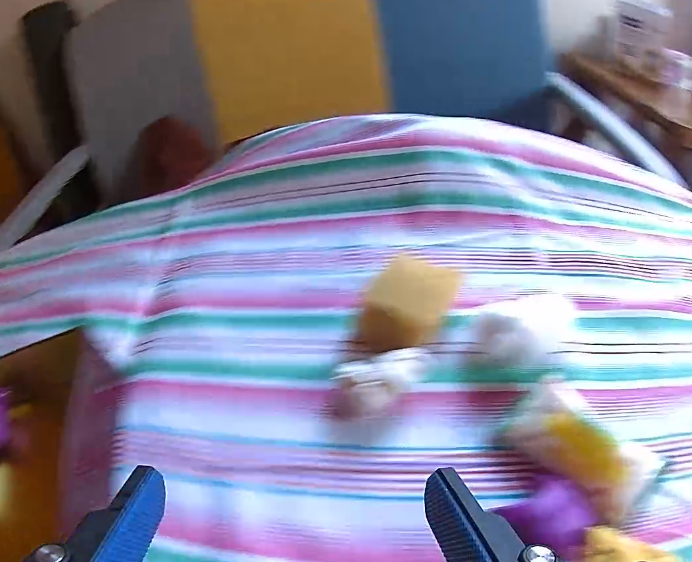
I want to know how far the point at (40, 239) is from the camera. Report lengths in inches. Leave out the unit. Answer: 18.2
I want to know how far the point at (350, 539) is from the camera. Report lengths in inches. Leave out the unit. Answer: 7.1
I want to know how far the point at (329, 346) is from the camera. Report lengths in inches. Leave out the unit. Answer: 11.0
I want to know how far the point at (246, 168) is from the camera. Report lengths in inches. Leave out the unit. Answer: 16.7
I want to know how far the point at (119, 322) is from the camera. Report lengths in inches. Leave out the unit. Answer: 12.6
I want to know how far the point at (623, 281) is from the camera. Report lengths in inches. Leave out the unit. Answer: 11.9
